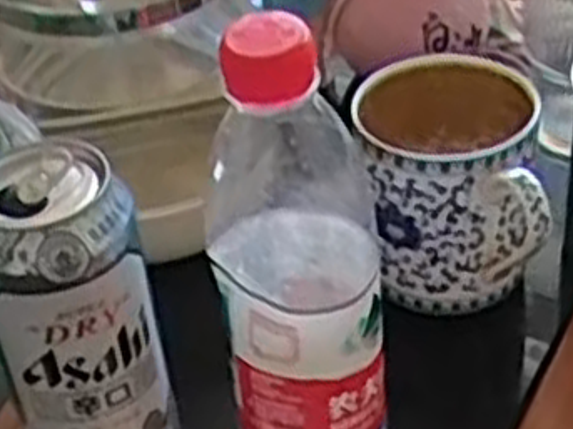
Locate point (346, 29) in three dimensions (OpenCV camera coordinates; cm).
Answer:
(4.0, -12.3, 75.7)

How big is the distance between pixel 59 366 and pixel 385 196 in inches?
7.34

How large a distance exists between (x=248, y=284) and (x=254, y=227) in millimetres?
24

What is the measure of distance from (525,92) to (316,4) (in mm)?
231

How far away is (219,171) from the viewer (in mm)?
421

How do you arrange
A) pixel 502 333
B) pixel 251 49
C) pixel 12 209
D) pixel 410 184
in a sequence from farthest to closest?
pixel 502 333
pixel 410 184
pixel 12 209
pixel 251 49

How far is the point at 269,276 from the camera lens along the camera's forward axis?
434 millimetres

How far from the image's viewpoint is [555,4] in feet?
2.150

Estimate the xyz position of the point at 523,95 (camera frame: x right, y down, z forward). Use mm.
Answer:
(120, -60, 573)

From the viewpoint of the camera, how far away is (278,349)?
17.31 inches

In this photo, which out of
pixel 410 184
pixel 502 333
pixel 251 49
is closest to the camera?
pixel 251 49

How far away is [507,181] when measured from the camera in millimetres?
527

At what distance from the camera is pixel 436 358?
0.616 metres

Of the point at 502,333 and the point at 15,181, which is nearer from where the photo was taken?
the point at 15,181

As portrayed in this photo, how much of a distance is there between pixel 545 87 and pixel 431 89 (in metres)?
0.125

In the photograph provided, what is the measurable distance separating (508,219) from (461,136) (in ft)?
0.249

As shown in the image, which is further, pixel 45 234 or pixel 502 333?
pixel 502 333

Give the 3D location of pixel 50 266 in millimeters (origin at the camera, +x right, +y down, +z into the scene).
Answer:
(-84, 19, 410)

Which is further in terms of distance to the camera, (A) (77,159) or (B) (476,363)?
(B) (476,363)

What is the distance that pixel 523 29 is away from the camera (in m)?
0.729

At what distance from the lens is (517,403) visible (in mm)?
641

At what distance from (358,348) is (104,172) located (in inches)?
4.64

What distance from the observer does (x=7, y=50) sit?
1.944 feet
